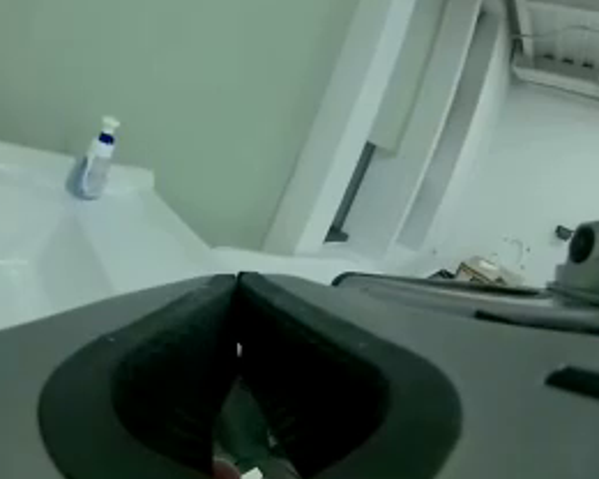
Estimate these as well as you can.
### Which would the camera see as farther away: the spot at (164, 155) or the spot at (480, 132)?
Probably the spot at (480, 132).

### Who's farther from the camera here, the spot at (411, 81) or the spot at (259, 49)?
I think the spot at (411, 81).

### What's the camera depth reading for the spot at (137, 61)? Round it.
The camera is 0.7m from the spot at (137, 61).

